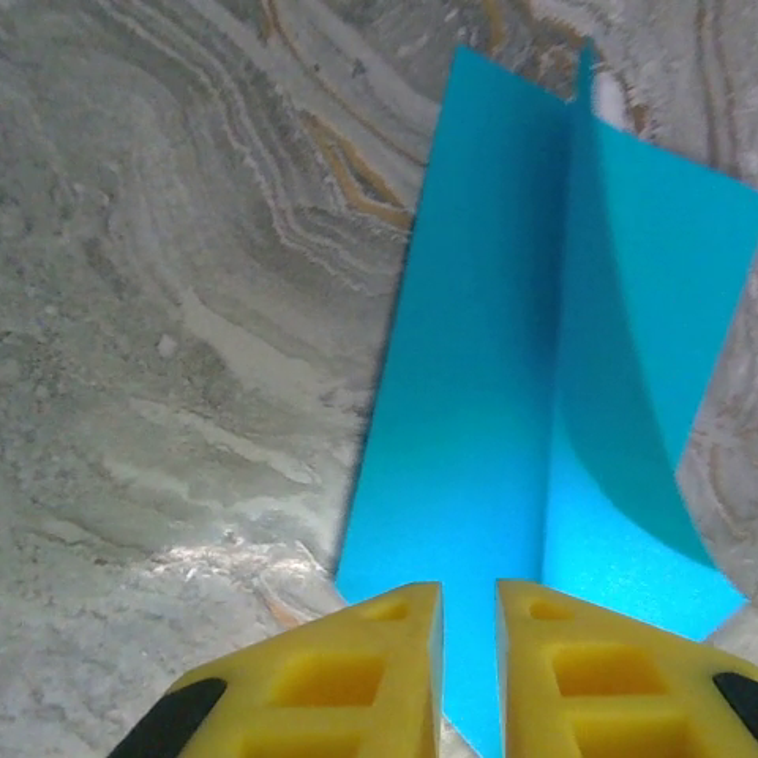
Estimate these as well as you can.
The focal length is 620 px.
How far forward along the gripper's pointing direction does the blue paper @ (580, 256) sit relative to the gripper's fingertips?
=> Still 5.9 cm.
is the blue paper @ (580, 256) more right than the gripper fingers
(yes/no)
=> Yes
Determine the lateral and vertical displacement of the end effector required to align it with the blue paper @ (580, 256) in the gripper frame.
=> It's 2.4 cm to the right and 3.9 cm up in the gripper's frame.
